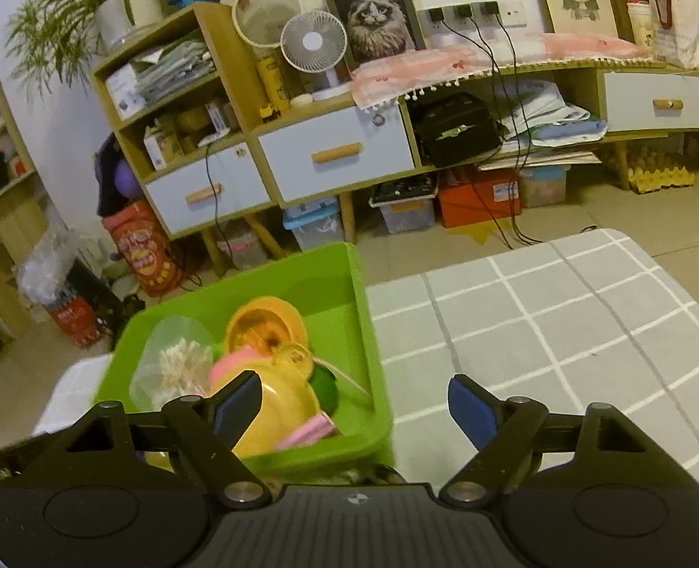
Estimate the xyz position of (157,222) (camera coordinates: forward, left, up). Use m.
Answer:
(1.131, 0.640, 0.209)

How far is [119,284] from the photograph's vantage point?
1347 millimetres

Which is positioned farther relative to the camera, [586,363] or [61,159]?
[61,159]

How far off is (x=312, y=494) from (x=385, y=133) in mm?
903

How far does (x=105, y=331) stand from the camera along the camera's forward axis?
1059mm

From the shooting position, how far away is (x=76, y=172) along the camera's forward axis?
123.0 cm

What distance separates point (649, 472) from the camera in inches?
1.85

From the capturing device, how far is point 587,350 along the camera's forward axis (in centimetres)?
23.5

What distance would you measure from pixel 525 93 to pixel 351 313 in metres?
0.87

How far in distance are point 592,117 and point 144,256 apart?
1430 mm

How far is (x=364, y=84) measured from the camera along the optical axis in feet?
2.68

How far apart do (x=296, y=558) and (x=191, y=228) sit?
1.13m

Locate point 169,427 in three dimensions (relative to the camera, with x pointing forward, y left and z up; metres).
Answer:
(0.080, 0.045, -0.035)

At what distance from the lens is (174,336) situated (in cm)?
30.4

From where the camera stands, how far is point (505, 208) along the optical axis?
945mm

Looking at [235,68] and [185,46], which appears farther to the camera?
[235,68]

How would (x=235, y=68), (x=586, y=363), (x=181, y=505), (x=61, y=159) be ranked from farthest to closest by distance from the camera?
(x=61, y=159) → (x=235, y=68) → (x=586, y=363) → (x=181, y=505)

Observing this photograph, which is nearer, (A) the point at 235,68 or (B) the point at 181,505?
(B) the point at 181,505

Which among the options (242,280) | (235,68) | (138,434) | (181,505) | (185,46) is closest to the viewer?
(181,505)

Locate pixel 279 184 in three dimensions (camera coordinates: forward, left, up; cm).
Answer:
(96.1, 18.6, 26.3)

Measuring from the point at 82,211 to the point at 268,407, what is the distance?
1.64m

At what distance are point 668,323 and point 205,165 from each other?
1019 mm

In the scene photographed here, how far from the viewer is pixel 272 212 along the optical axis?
1.10 meters
